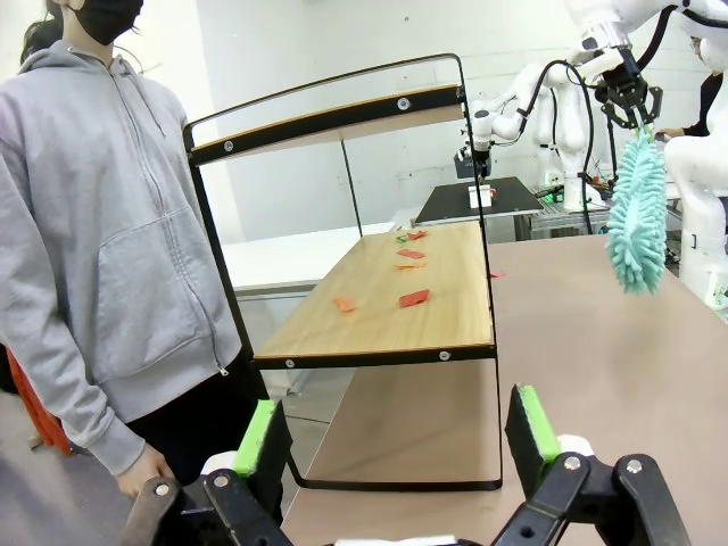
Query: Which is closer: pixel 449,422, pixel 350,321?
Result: pixel 350,321
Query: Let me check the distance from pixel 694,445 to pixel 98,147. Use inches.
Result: 32.1
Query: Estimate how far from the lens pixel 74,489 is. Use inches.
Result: 60.4
